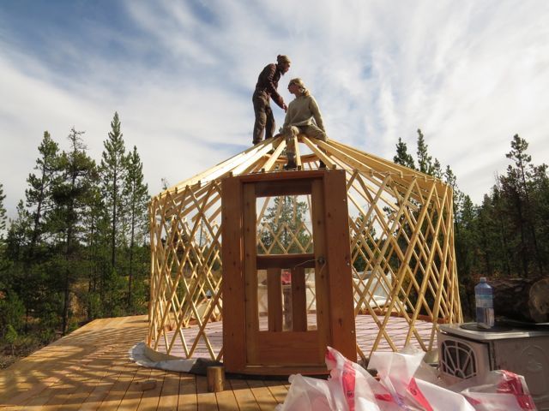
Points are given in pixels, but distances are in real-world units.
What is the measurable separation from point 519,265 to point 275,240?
13961mm

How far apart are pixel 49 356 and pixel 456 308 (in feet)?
12.8

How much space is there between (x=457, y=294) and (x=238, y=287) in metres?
2.09

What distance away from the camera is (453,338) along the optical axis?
6.45 ft

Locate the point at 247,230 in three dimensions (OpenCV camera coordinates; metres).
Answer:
(-0.20, 0.19, 2.74)

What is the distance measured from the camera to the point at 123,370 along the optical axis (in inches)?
113

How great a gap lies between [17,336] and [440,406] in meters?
10.7

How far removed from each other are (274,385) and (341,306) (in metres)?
0.68

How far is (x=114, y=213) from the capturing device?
12.6 meters

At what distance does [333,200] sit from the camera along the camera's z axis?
266cm

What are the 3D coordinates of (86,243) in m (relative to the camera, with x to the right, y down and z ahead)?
(-6.17, 1.25, 11.98)

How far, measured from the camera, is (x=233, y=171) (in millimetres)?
2910

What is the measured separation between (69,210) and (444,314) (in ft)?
37.0

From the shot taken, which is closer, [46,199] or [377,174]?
[377,174]

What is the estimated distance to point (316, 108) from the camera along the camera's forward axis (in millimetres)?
3869

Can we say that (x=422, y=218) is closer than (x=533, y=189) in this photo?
Yes

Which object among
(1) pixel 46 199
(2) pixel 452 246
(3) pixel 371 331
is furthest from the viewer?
(1) pixel 46 199

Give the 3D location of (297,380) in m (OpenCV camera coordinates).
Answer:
(0.09, 0.70, 1.46)

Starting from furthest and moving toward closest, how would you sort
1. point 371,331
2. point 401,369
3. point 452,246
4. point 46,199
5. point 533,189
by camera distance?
1. point 533,189
2. point 46,199
3. point 371,331
4. point 452,246
5. point 401,369

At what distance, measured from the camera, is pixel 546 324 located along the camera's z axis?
1.92 meters

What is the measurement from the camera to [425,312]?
630 centimetres

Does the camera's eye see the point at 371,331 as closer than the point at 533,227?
Yes

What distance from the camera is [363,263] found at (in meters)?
14.9
